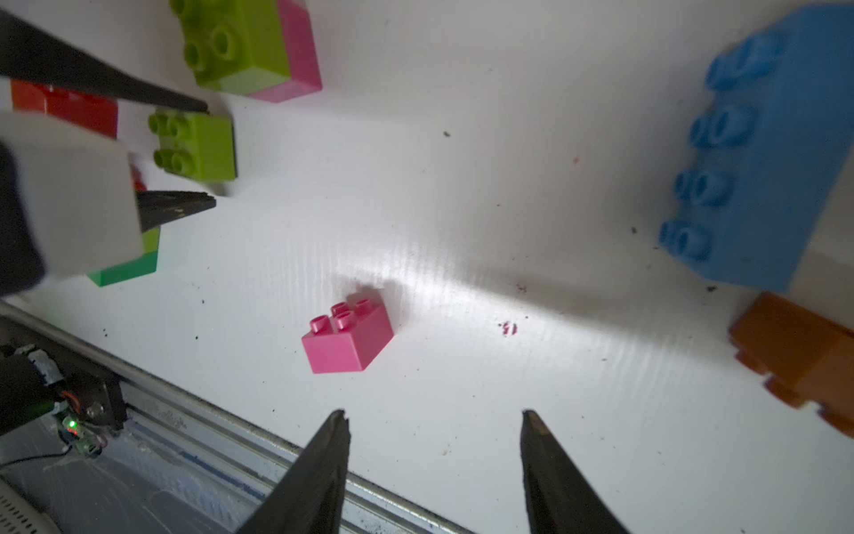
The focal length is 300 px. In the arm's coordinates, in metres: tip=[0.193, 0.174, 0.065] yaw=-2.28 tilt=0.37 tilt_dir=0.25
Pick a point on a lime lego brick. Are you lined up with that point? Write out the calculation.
Lime lego brick: at (235, 56)
Going straight down, the gripper lands at: (469, 339)
Error right in the image ≈ -0.086 m
Error up in the image ≈ 0.114 m
Image right, in the arm's axes = (cos(yaw), sin(yaw)) = (cos(-2.28), sin(-2.28)) = (-0.651, -0.759)
Image up, in the arm's axes = (-sin(yaw), cos(yaw)) = (0.759, -0.651)
Move = error right · image right + error up · image up = -0.086 · (-0.651, -0.759) + 0.114 · (0.759, -0.651) = (0.143, -0.009) m
Target = tip + move = (0.193, 0.174) + (0.143, -0.009) = (0.336, 0.165) m
Length of the move = √(0.143² + (-0.009)²) = 0.143 m
Lined up (within 0.02 m)? 0.143 ≥ 0.02, so no
